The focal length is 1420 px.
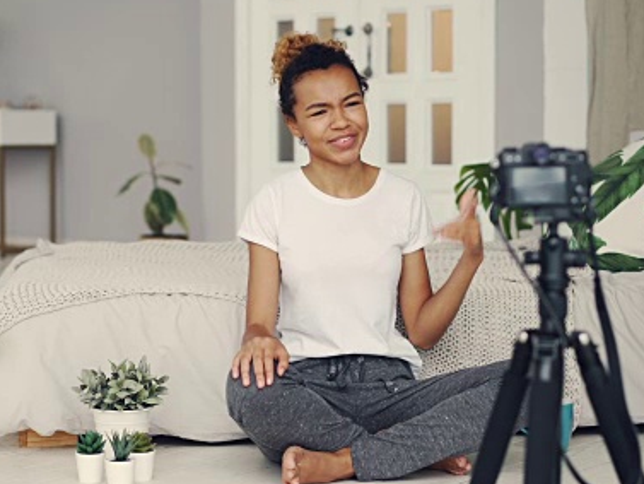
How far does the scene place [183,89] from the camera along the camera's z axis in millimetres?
7530

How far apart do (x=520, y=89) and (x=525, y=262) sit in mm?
4473

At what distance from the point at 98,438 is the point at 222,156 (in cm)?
395

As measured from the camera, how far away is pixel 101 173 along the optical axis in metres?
7.84

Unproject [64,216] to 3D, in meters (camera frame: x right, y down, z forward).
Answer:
(-1.47, -0.15, 8.05)

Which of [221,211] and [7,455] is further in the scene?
[221,211]

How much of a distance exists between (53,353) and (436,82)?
11.3 ft

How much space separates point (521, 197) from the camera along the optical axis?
5.45ft

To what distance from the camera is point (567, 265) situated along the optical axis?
1671 mm

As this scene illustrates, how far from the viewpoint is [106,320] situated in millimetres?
3239

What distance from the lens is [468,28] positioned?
6.22 metres

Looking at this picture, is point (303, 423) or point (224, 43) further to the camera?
point (224, 43)

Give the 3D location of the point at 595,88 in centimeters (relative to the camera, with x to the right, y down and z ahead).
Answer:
(95, -54, 503)

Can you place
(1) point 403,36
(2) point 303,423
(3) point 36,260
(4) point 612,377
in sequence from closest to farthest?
(4) point 612,377
(2) point 303,423
(3) point 36,260
(1) point 403,36

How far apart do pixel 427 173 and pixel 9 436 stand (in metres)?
3.30

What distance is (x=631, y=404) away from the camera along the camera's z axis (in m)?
3.41

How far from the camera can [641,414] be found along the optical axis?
3410 mm

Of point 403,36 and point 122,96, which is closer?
point 403,36

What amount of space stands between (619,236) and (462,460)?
1.03m

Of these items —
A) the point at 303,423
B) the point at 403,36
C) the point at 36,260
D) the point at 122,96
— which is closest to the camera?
the point at 303,423

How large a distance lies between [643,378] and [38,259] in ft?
5.25

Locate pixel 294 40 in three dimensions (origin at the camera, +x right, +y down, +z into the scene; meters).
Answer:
(-0.06, -0.42, 3.00)

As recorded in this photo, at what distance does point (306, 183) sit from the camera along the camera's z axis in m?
2.96
